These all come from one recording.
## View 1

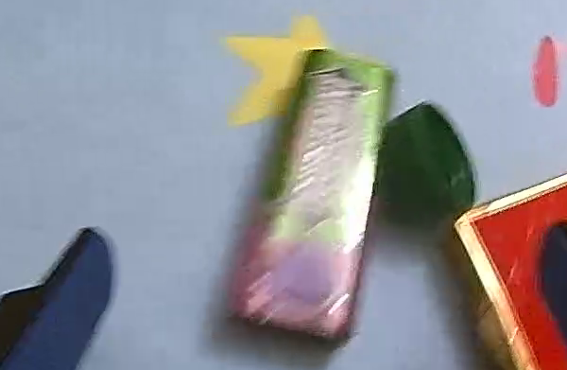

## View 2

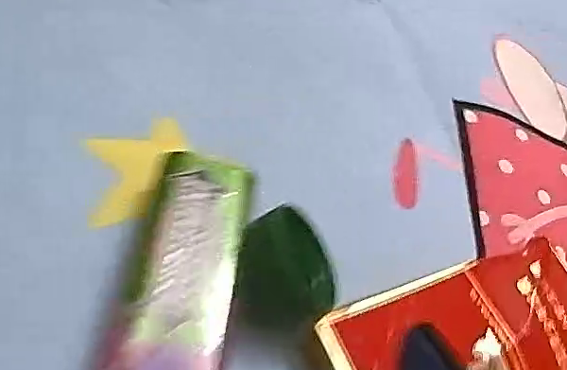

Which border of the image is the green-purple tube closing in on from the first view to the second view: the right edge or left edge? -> left edge
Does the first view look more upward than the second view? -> no
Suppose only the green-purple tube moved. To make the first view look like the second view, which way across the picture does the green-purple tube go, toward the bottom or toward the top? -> toward the bottom
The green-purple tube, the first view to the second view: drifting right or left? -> left
